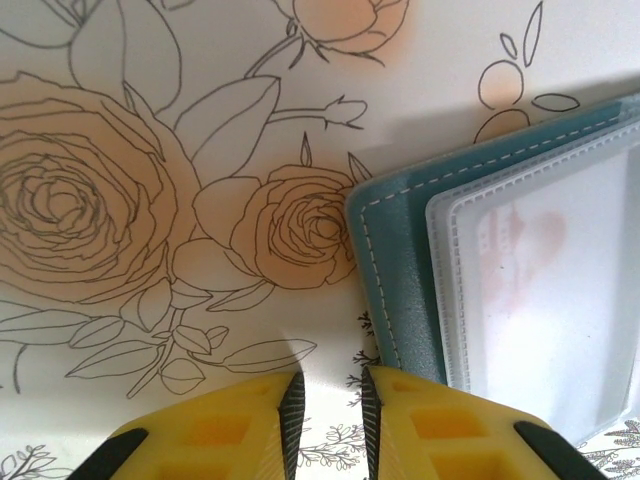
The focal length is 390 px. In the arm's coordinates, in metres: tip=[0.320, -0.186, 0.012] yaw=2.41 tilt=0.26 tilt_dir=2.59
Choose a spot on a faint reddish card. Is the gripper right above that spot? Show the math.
Faint reddish card: pixel (520, 260)
Where the gripper would land: (330, 382)
Gap right in the image ≈ 0.036 m
Gap up in the image ≈ 0.033 m
Image right, in the arm's axes = (cos(yaw), sin(yaw)) = (cos(2.41), sin(2.41)) = (-0.744, 0.668)
Image up, in the arm's axes = (-sin(yaw), cos(yaw)) = (-0.668, -0.744)
Move = gap right * image right + gap up * image up = 0.036 * (-0.744, 0.668) + 0.033 * (-0.668, -0.744) = (-0.049, -0.001) m
Target = tip + move = (0.320, -0.186) + (-0.049, -0.001) = (0.271, -0.187) m
Distance to move = sqrt((-0.049)^2 + (-0.001)^2) = 0.049 m
Lined up (within 0.02 m)? 0.049 >= 0.02, so no
